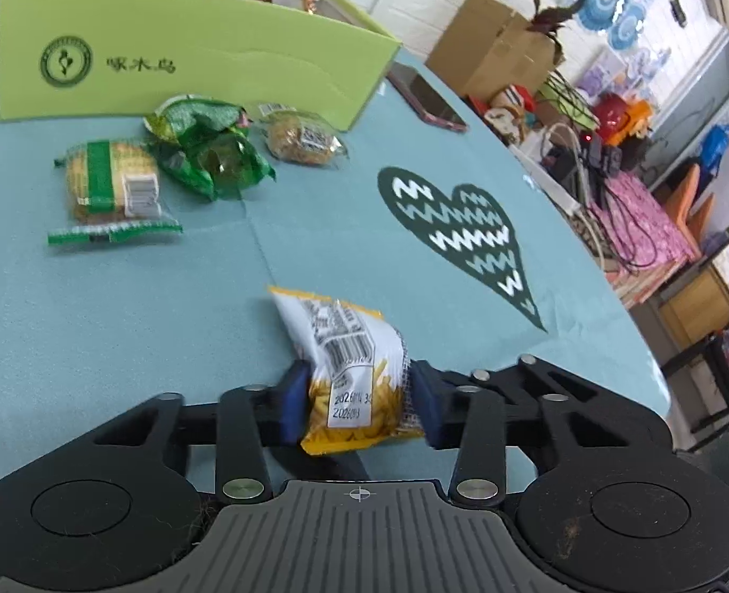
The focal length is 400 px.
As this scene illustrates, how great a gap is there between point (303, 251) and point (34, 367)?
150 mm

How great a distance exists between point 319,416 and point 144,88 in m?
0.224

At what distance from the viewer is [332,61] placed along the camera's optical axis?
24.4cm

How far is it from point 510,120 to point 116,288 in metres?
0.859

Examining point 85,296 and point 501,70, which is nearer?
point 85,296

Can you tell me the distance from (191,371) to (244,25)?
0.202m

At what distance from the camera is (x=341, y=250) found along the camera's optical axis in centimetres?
23.1

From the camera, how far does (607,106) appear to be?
4.088 ft

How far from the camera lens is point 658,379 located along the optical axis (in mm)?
346

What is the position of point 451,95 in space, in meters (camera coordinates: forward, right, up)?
(0.527, 0.129, 0.297)

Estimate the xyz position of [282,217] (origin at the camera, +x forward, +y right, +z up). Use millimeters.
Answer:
(224, -47, 45)

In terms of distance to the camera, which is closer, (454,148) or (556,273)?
(556,273)

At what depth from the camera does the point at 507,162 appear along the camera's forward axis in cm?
46.1

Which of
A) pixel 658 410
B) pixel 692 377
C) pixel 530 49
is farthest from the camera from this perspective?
pixel 692 377

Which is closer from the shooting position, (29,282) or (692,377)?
(29,282)

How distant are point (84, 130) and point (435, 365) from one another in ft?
0.840

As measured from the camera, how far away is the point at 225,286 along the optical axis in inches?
7.07

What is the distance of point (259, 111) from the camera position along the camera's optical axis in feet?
0.797

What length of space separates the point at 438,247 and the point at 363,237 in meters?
0.063

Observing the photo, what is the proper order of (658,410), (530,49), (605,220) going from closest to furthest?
1. (658,410)
2. (530,49)
3. (605,220)

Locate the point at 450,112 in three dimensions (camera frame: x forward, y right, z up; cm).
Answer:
(45.0, 10.7, 22.9)

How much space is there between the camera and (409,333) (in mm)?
217

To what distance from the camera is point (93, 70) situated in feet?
0.554
